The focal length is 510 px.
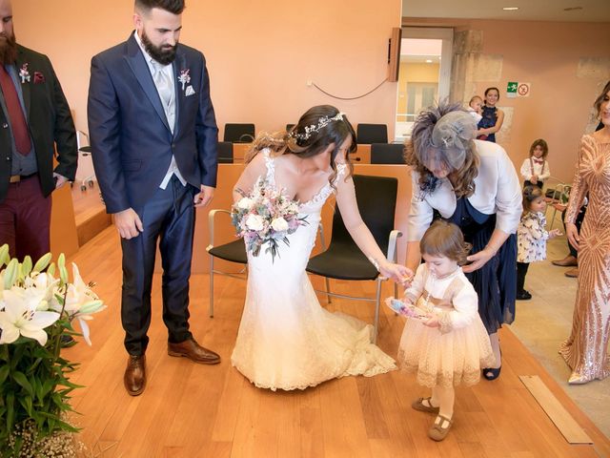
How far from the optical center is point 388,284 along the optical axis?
4.24 metres

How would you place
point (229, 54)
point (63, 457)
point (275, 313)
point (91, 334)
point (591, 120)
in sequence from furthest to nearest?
point (591, 120) > point (229, 54) > point (91, 334) > point (275, 313) > point (63, 457)

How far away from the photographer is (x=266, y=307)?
109 inches

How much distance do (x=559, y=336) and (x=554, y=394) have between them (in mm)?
843

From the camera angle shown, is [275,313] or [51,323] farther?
[275,313]

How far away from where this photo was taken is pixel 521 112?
34.5 ft

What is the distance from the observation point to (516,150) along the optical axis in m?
10.7

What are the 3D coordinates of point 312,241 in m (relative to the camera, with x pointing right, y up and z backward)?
(0.04, -0.07, -2.86)

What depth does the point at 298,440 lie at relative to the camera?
2402 millimetres

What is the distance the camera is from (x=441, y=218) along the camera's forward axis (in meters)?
2.70

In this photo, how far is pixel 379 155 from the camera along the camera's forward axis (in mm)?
5062

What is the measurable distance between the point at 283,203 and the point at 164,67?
0.89m

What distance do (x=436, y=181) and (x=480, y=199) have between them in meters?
0.25

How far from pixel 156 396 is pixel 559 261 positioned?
4.11 m

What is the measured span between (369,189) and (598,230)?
4.64 feet

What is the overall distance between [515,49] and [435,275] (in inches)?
378

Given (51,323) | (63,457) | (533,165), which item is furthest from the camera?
(533,165)

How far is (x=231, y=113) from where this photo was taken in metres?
8.13

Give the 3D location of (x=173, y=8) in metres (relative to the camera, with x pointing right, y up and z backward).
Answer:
(-0.59, 0.99, -2.30)

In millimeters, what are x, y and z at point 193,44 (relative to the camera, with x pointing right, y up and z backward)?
(-1684, 2797, -7801)

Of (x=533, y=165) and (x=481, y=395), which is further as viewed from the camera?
(x=533, y=165)

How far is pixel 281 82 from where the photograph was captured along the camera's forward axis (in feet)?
26.2
